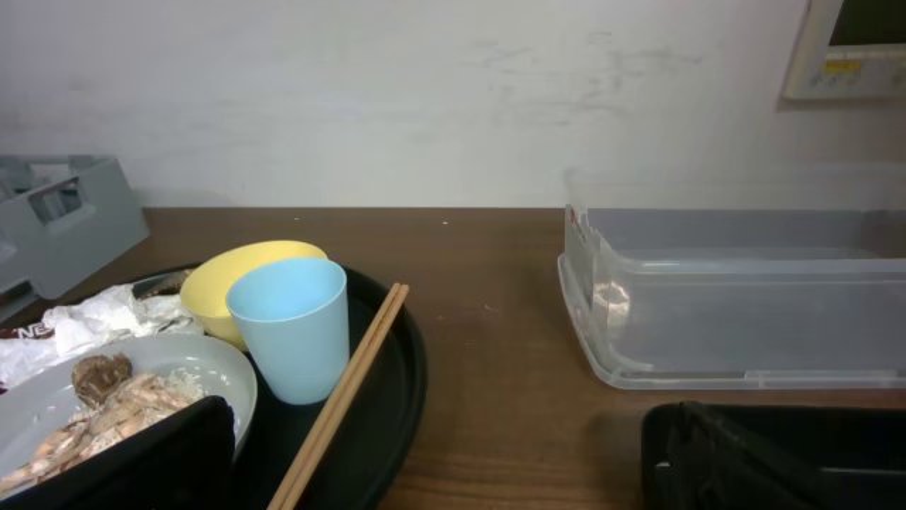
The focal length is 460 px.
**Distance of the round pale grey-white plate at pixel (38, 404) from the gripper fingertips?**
Around 0.373 meters, I'd say.

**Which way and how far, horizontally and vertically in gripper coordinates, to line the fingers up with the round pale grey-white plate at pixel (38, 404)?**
Move 0.290 meters left and 0.159 meters down.

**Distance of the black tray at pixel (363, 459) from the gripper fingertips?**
Around 0.217 meters, I'd say.

